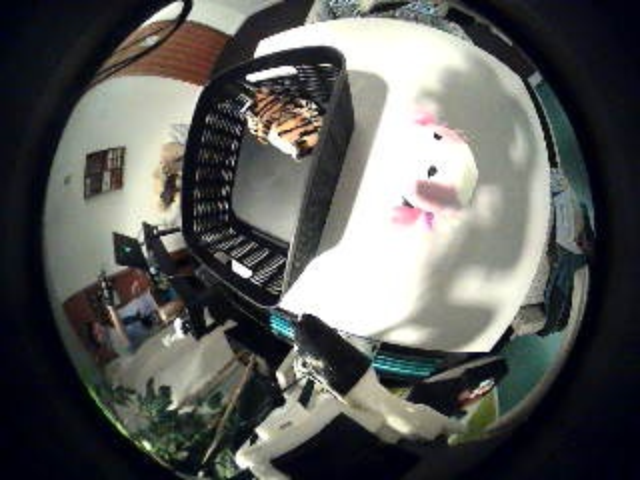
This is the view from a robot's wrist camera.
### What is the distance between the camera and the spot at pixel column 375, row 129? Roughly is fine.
roughly 8 in

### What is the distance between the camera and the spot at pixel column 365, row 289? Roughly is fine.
roughly 11 in

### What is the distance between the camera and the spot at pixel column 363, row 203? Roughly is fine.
roughly 10 in

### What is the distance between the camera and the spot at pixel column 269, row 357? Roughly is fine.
roughly 43 in

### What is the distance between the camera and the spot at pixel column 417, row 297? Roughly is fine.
roughly 10 in

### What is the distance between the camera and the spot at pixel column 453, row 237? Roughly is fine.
roughly 8 in

